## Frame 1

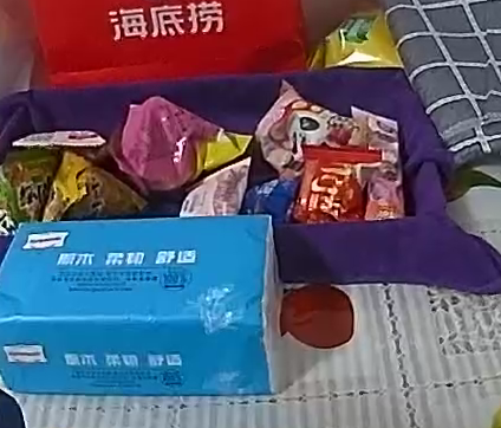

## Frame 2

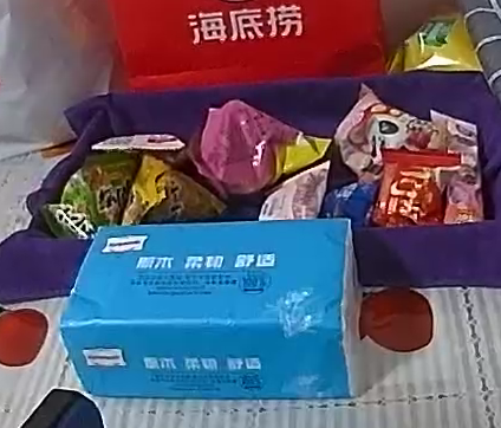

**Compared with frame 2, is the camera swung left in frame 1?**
no

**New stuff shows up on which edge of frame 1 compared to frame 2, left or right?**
right

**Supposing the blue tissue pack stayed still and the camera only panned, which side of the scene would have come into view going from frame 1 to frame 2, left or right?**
left

